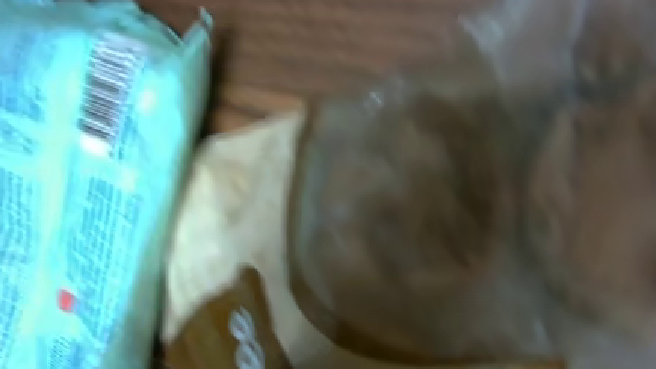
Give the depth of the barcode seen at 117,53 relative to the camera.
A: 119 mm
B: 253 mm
A: 119 mm
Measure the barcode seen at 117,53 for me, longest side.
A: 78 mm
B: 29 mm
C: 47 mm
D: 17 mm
B: 29 mm
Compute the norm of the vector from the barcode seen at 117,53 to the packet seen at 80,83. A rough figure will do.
13 mm
